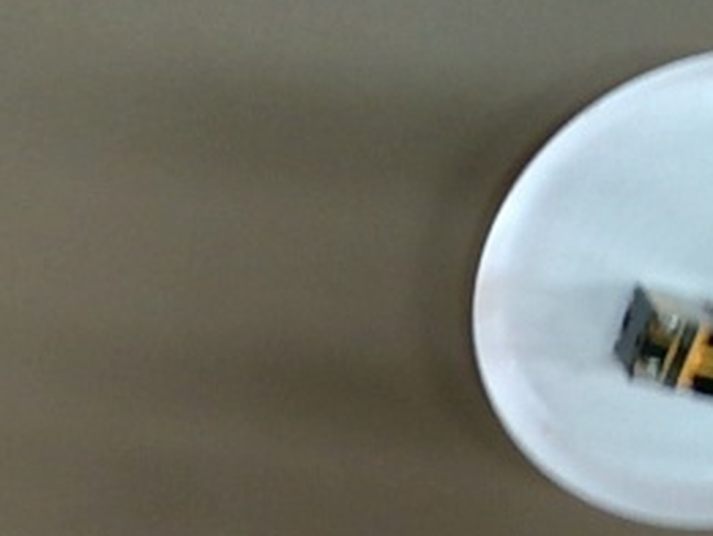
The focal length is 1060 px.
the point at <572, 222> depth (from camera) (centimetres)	41.6
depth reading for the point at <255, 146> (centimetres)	41.9
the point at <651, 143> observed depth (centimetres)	40.8
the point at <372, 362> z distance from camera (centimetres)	44.3
